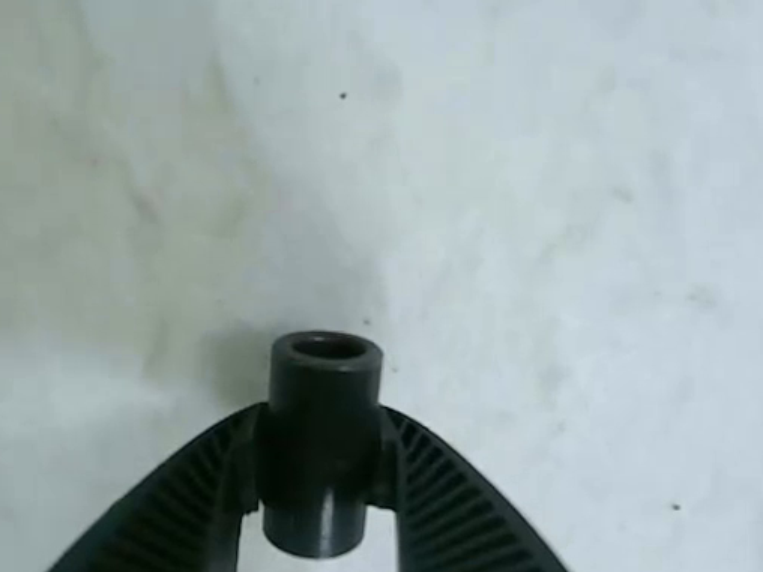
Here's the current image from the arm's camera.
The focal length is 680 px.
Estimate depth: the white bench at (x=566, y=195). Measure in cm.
12.0 cm

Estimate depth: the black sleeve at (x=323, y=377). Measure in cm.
10.7 cm

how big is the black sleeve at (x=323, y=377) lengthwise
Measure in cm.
3.9 cm

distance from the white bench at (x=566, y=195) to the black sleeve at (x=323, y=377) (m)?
0.054 m

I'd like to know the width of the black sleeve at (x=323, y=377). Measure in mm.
21 mm

